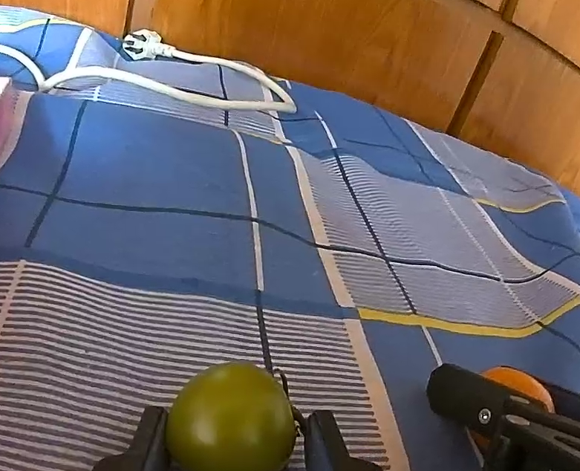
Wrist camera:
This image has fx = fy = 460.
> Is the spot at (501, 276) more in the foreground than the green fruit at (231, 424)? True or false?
False
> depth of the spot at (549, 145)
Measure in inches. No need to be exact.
23 inches
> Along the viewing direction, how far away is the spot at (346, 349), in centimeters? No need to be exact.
17 centimeters
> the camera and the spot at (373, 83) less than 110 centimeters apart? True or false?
True
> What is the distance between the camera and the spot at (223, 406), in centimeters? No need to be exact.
10 centimeters
